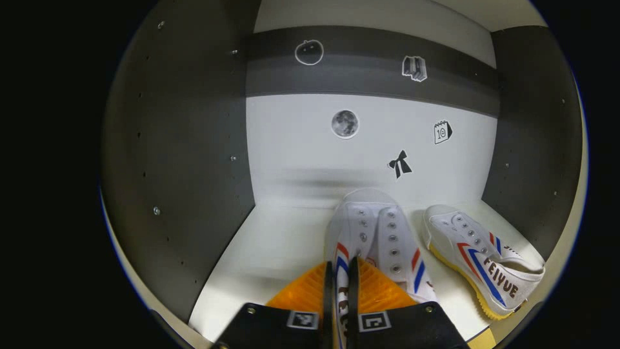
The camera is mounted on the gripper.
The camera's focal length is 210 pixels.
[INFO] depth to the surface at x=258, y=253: 260 mm
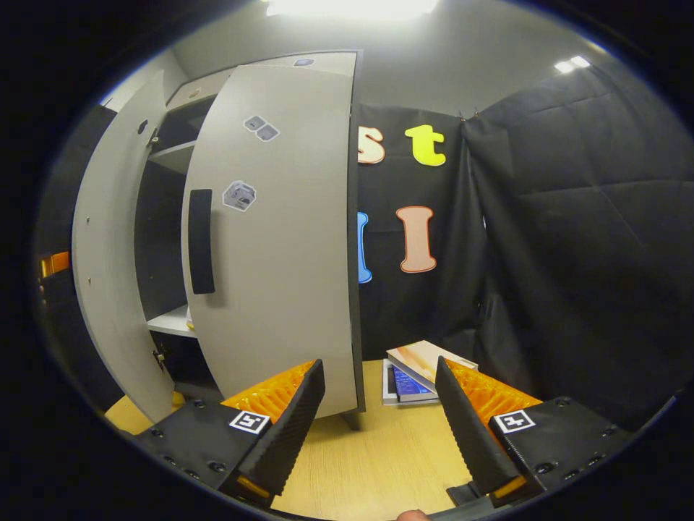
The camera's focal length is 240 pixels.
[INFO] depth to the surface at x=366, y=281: 929 mm
